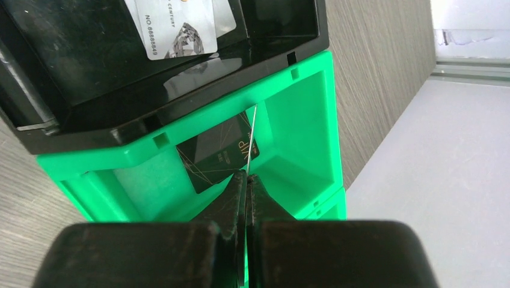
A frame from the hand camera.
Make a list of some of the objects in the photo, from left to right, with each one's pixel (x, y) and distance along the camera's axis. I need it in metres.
1. black plastic tray: [75, 75]; 0.159 m
2. black card: [212, 156]; 0.231 m
3. green plastic box: [298, 163]; 0.248 m

